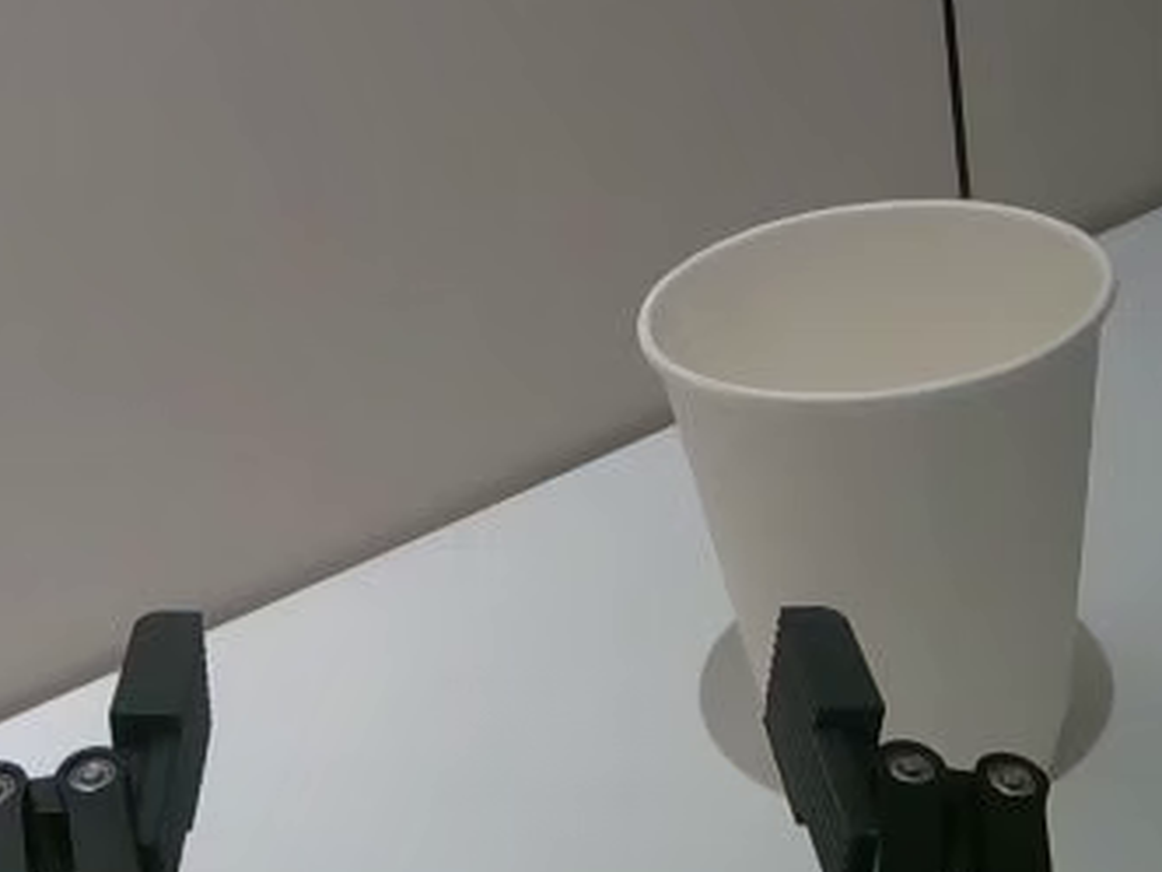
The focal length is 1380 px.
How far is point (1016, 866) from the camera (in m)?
0.14
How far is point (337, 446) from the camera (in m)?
0.43
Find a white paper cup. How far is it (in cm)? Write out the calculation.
Pixel: (883, 450)
Edges: (689, 456), (1086, 492)
Apparent size = √((1086 - 689)² + (492 - 456)²) = 399 px
Physical size ≈ 7.3 cm
Distance = focal length · physical size / apparent size = 1380 · 7.3 / 399 = 25.2 cm
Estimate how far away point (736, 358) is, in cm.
30.5
